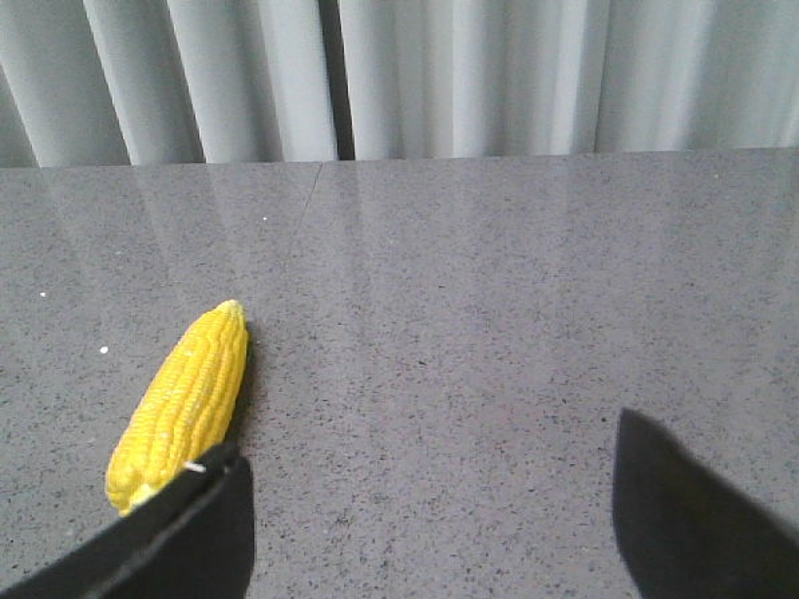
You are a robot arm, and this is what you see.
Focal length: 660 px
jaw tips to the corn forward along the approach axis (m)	0.214
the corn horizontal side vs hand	left
